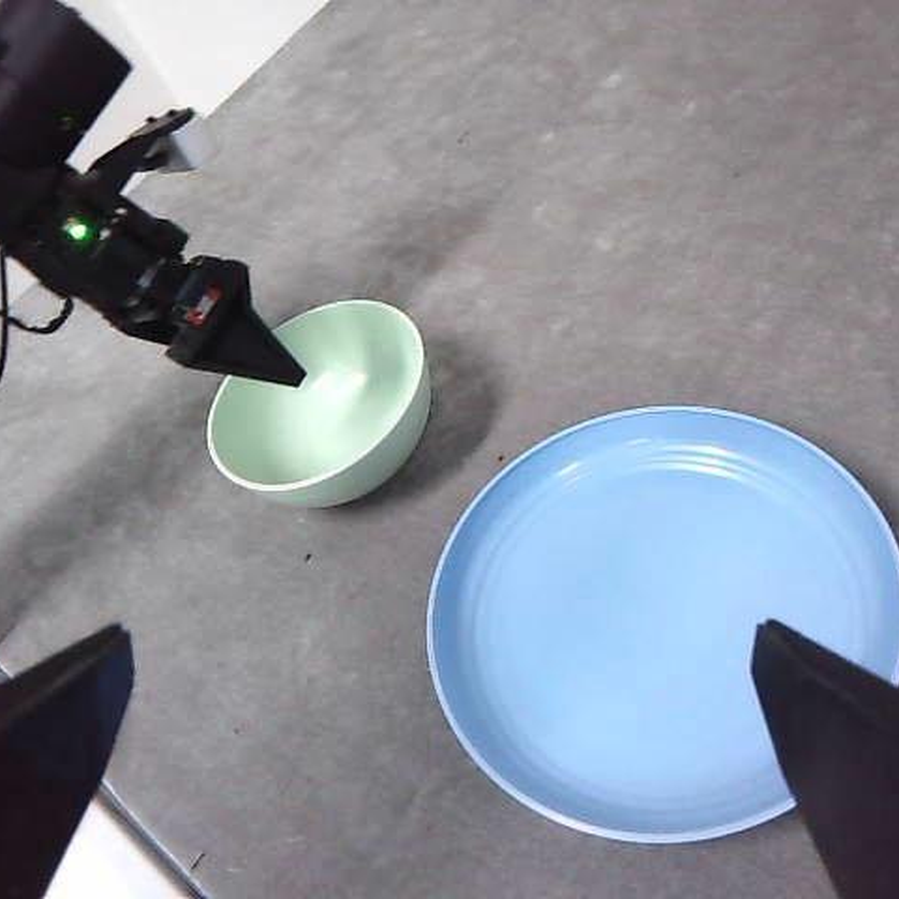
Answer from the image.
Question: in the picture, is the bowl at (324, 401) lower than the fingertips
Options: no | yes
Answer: no

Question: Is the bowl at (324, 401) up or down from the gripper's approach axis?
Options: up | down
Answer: down

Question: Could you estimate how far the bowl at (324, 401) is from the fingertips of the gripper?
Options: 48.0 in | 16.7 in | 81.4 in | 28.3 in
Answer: 16.7 in

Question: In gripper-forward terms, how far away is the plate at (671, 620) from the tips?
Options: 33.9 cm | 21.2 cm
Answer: 21.2 cm

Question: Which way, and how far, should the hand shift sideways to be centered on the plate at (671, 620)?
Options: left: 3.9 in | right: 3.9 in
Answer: right: 3.9 in

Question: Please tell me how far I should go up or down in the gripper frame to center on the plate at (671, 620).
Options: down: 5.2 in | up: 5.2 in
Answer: down: 5.2 in

